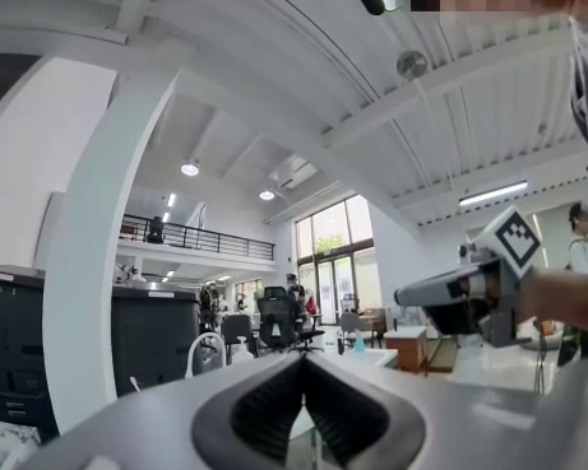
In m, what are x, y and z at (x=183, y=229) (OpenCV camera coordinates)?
(-3.885, -0.243, 6.234)

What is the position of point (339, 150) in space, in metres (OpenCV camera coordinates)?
(0.508, -0.955, 2.066)

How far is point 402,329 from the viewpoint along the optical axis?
227.3 centimetres

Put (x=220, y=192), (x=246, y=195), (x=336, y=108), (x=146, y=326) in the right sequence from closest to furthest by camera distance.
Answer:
(x=146, y=326), (x=336, y=108), (x=220, y=192), (x=246, y=195)

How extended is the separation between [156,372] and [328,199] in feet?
21.958

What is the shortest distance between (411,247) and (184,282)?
7336 millimetres

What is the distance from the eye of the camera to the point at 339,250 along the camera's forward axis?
20.779ft

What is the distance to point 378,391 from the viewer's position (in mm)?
57

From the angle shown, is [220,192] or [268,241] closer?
[220,192]

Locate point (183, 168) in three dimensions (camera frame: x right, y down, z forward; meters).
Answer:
(-3.322, -2.057, 5.272)

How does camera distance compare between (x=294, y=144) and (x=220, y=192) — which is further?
(x=220, y=192)

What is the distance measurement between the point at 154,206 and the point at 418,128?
702.8cm

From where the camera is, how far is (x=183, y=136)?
483.9cm

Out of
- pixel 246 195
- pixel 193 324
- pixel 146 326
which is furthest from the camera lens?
pixel 246 195

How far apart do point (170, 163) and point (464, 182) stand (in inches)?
291.69

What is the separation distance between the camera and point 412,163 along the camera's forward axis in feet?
7.704

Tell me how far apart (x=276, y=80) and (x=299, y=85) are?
0.200 m

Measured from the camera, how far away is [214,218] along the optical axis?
21.956ft

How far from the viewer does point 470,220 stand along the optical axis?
3.547m

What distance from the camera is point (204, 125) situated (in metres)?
4.657

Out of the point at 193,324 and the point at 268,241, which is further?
the point at 268,241

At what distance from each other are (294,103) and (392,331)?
2.928m

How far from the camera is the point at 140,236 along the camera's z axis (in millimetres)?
5171
